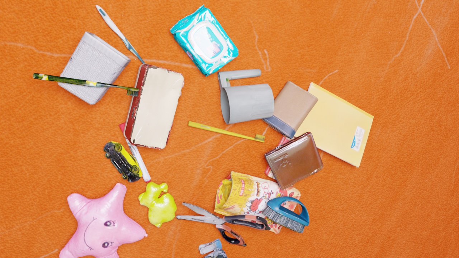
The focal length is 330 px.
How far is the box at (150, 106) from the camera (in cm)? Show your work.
Edge pixels: (163, 68), (143, 146)
Real span across the line of sight ≈ 16.9 cm
Span in the image = √((163 − 143)² + (146 − 68)²) = 81 px
Distance = focal length × real span / span in the image = 330 × 16.9 / 81 = 68.9 cm
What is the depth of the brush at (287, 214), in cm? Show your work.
Edge pixels: (267, 202), (309, 221)
Real span across the line of sight ≈ 11.0 cm
Span in the image = √((309 − 267)² + (221 − 202)²) = 46 px
Distance = focal length × real span / span in the image = 330 × 11.0 / 46 = 78.9 cm
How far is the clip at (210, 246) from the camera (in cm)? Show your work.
Edge pixels: (199, 250), (221, 243)
Real span across the line of sight ≈ 5.8 cm
Span in the image = √((221 − 199)² + (250 − 243)²) = 23 px
Distance = focal length × real span / span in the image = 330 × 5.8 / 23 = 83.2 cm
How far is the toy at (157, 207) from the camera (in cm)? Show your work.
Edge pixels: (147, 183), (168, 221)
Real span across the line of sight ≈ 10.1 cm
Span in the image = √((168 − 147)² + (221 − 183)²) = 43 px
Distance = focal length × real span / span in the image = 330 × 10.1 / 43 = 77.5 cm
